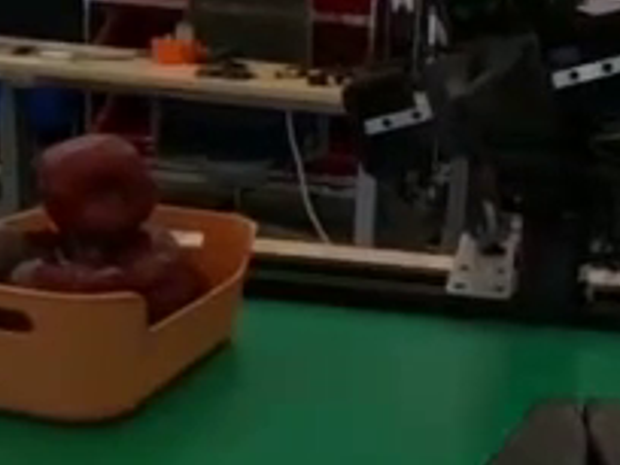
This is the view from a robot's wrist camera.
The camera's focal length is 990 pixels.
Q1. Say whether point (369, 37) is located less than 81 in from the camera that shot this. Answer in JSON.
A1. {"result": false}

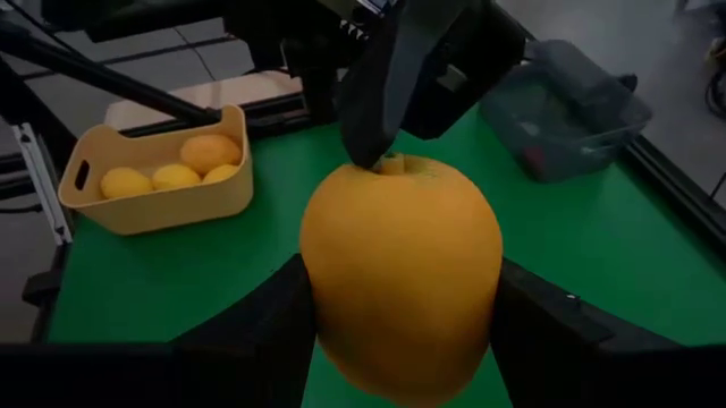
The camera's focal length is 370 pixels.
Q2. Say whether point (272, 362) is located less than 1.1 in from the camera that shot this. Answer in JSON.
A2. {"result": false}

